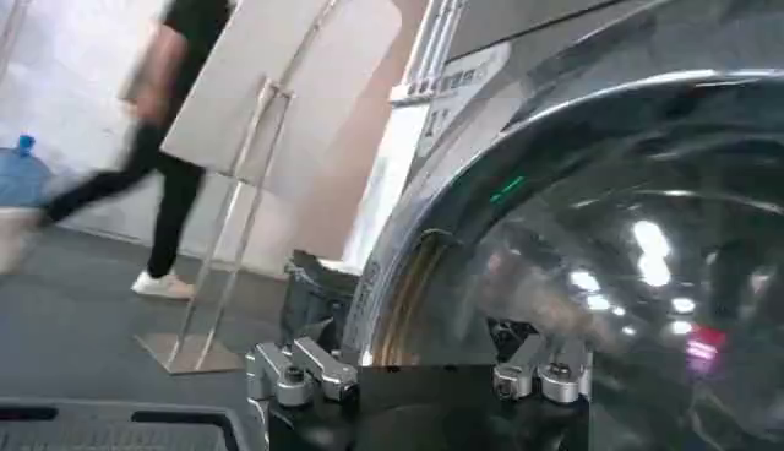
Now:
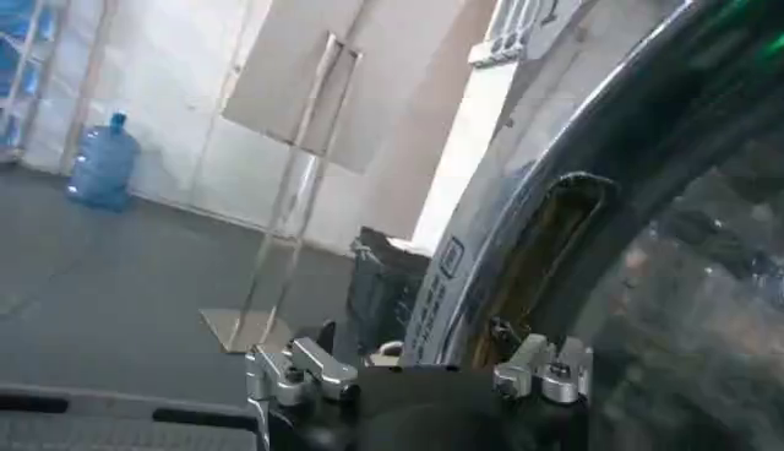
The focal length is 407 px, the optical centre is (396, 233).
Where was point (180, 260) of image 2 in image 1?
[105, 288]
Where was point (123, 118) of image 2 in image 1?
[31, 141]
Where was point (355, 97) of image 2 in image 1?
[289, 134]
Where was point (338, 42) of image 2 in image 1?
[273, 86]
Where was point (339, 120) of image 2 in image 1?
[274, 154]
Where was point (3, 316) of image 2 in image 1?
out of view
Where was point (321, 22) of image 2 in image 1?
[258, 69]
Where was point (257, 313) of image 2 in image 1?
[196, 335]
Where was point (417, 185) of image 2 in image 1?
[344, 208]
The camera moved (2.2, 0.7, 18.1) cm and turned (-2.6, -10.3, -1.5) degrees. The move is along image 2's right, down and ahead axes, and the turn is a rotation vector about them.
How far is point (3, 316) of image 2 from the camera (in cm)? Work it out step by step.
Same point in image 1: out of view, so can't triangulate
Depth ≈ 102.5 cm
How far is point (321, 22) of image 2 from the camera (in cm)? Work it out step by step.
Same point in image 1: (258, 69)
Lens distortion: small
With the camera's turn undone = (258, 69) rotated by (2.6, 10.3, 1.5) degrees = (338, 52)
Parallax in y = 52 − 22 = 30 px
Pixels from centre = 52 − 233 = -181 px
Depth = (focal length × move down − pixels from centre × move ahead) / parallax = (407 × 0.7 − (-181) × 18.1) / 30 = (284.9 − (-3276.1)) / 30 = 3561 / 30 = 118.7 cm
